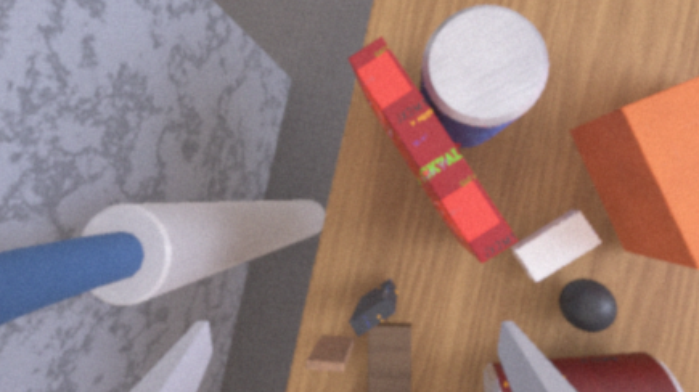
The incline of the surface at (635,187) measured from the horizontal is 90°.
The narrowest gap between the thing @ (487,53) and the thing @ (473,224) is 0.5 cm.
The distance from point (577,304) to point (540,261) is 3.9 cm.
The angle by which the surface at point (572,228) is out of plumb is 89°.
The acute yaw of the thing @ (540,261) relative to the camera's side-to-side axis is 32°.
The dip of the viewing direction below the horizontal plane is 81°.
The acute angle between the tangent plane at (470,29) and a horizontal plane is 0°.
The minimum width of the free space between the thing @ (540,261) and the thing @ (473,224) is 2.8 cm.
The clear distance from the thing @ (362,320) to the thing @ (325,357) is 2.7 cm.
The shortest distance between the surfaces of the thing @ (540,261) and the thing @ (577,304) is 1.3 cm.
